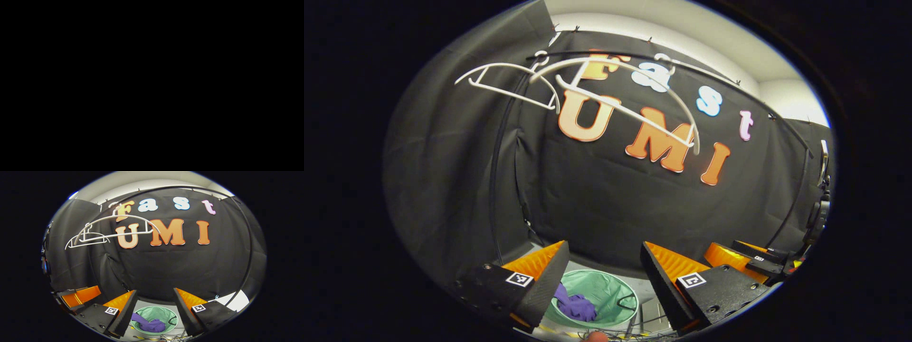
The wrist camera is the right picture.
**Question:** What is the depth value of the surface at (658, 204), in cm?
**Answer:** The surface at (658, 204) sits about 78.1 centimetres away.

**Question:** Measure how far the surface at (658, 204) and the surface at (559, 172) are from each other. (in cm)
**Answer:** About 61.1 centimetres, straight-line.

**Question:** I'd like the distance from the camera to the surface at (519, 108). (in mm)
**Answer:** Its depth is about 748 millimetres.

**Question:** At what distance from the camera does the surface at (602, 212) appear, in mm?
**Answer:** It's 841 millimetres away.

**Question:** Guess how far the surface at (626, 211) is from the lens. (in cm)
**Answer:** It's about 81.4 centimetres away.

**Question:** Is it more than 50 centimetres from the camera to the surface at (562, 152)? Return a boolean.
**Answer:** true

